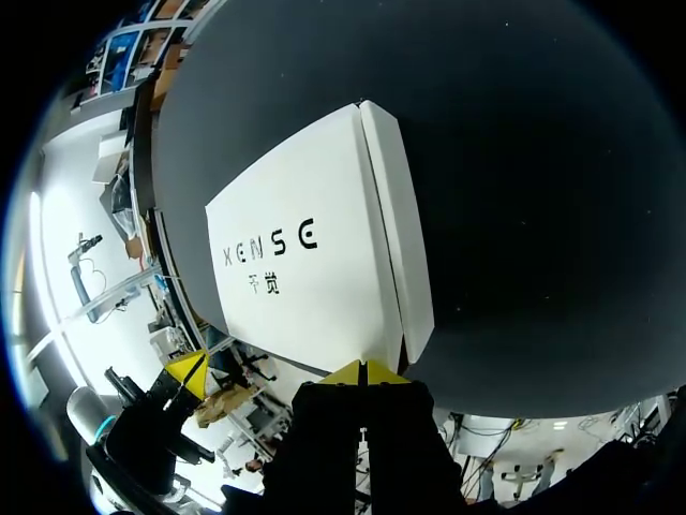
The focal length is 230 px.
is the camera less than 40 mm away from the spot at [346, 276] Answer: no
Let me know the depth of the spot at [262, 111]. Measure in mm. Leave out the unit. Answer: 159
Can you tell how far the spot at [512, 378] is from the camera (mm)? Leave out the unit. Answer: 132
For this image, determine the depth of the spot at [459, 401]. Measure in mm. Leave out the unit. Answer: 166
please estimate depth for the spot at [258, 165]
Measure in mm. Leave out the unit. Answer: 119
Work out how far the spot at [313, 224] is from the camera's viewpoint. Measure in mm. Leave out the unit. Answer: 103
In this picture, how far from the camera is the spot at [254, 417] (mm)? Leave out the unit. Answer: 2519
